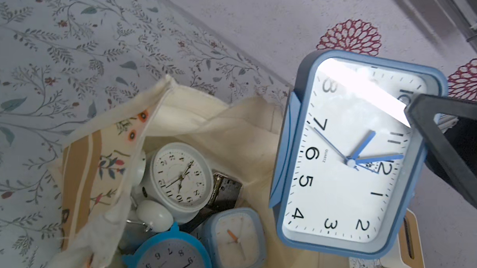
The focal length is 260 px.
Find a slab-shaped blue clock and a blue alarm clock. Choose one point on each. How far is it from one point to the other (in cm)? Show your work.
Slab-shaped blue clock: pixel (351, 153), depth ≈ 18.2 cm
Blue alarm clock: pixel (171, 260), depth ≈ 33.7 cm
Gap across the image ≈ 21.8 cm
Depth gap = 33.7 - 18.2 = 15.5 cm
Straight-line distance = √(gap across the image² + depth gap²) = √(21.8² + 15.5²) = 26.7 cm
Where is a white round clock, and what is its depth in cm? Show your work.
Position in the image: (176, 184)
Edge pixels: (147, 161), (209, 199)
Size in pixels = √((209 - 147)² + (199 - 161)²) = 73 px
Real size ≈ 10.0 cm
Distance from the camera = focal length · real size / size in pixels = 260 · 10.0 / 73 = 35.6 cm
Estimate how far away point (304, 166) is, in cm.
18.2
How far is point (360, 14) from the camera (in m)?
0.626
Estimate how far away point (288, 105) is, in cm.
16.9
